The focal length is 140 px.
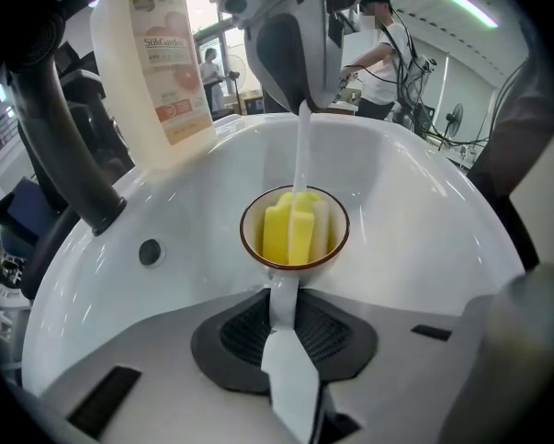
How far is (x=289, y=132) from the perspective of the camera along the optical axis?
0.733ft

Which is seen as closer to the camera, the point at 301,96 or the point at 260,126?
the point at 301,96

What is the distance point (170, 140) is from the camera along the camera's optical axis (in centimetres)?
11.2

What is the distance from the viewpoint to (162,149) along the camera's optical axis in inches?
4.36

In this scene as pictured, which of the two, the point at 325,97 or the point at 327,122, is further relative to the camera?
the point at 327,122

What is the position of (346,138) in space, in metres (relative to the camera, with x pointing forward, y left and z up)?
(0.205, -0.122, 0.147)

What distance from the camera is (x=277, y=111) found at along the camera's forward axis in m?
2.193

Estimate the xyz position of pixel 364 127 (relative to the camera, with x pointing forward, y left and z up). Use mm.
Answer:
(188, -151, 166)

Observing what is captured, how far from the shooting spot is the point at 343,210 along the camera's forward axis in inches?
3.99

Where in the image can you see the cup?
(295, 227)

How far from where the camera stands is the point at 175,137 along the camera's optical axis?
0.379 feet

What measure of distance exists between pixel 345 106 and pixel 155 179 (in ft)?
3.132

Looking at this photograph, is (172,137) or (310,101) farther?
(172,137)

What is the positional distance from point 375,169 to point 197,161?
0.269 m

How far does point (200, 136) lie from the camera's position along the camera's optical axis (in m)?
0.145

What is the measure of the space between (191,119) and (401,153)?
0.948 feet

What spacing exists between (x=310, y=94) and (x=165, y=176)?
0.508ft

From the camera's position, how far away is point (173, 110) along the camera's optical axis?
10.0 centimetres
